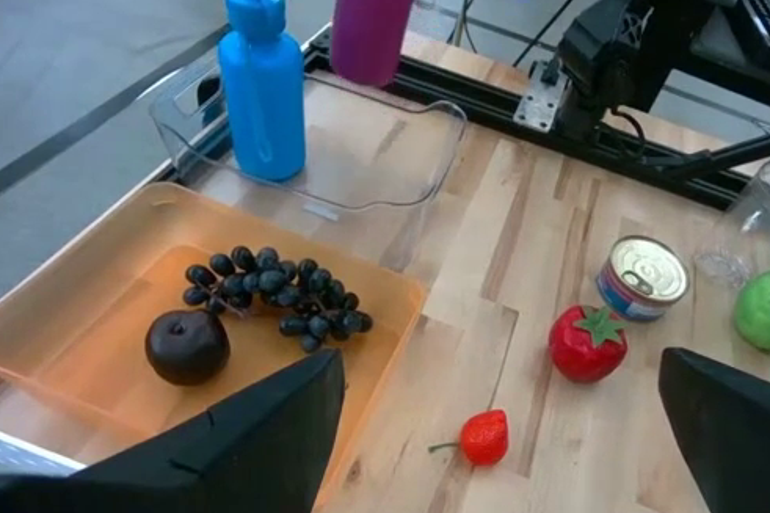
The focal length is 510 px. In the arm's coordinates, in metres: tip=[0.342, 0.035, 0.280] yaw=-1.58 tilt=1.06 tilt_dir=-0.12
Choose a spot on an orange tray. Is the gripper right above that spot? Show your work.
Orange tray: at (55, 338)
Going straight down, the gripper lands: below the image
Offset right in the image ≈ -0.271 m
Offset up in the image ≈ 0.155 m
Image right, in the arm's axes = (cos(yaw), sin(yaw)) = (cos(-1.58), sin(-1.58)) = (-0.009, -1.000)
Image up, in the arm's axes = (-sin(yaw), cos(yaw)) = (1.000, -0.009)
Move = offset right · image right + offset up · image up = -0.271 · (-0.009, -1.000) + 0.155 · (1.000, -0.009) = (0.157, 0.270) m
Goal = tip + move = (0.342, 0.035) + (0.157, 0.270) = (0.499, 0.305) m
Length of the move = √(0.157² + 0.270²) = 0.312 m
Lined up (within 0.02 m)? 0.312 ≥ 0.02, so no
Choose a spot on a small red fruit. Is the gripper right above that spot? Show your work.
Small red fruit: at (588, 345)
Going straight down, the gripper lands: below the image
Offset right in the image ≈ 0.143 m
Offset up in the image ≈ 0.171 m
Image right, in the arm's axes = (cos(yaw), sin(yaw)) = (cos(-1.58), sin(-1.58)) = (-0.009, -1.000)
Image up, in the arm's axes = (-sin(yaw), cos(yaw)) = (1.000, -0.009)
Move = offset right · image right + offset up · image up = 0.143 · (-0.009, -1.000) + 0.171 · (1.000, -0.009) = (0.170, -0.145) m
Goal = tip + move = (0.342, 0.035) + (0.170, -0.145) = (0.512, -0.110) m
Length of the move = √(0.170² + (-0.145)²) = 0.223 m
Lined up (within 0.02 m)? 0.223 ≥ 0.02, so no
